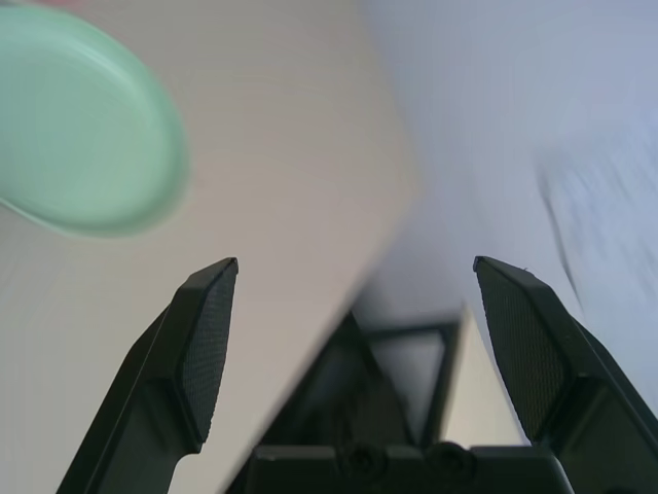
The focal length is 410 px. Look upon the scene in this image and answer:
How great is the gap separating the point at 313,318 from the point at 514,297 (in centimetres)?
45.0

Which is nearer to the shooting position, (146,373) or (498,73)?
(146,373)

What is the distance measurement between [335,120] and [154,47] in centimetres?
32.6

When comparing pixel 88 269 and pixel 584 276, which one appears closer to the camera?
pixel 88 269

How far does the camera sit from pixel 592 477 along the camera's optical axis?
0.075 m

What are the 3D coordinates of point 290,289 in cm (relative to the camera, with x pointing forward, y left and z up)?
(51.3, 4.2, -5.4)

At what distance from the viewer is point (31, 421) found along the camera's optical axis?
27.4 cm

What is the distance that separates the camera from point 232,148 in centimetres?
47.3

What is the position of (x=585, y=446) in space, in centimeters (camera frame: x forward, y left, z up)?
(7.8, -5.1, -3.9)

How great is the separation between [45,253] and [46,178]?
57 mm

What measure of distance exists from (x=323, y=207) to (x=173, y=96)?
0.262 metres

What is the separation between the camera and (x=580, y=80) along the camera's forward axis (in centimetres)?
67.1

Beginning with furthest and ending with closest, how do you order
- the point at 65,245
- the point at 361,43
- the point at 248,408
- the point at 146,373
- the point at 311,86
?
the point at 361,43
the point at 311,86
the point at 248,408
the point at 65,245
the point at 146,373

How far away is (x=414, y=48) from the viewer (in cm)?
77.2

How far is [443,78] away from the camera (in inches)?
30.31

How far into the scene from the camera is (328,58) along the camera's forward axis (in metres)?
0.686

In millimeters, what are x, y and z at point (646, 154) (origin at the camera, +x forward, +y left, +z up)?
(671, -541, 154)

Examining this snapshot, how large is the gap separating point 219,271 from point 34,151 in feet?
0.907

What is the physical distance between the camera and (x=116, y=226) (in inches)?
13.55

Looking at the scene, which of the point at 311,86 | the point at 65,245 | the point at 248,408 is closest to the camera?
the point at 65,245

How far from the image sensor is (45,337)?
11.43 inches

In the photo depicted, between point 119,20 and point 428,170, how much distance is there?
636mm

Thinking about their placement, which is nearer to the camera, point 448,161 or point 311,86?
point 311,86
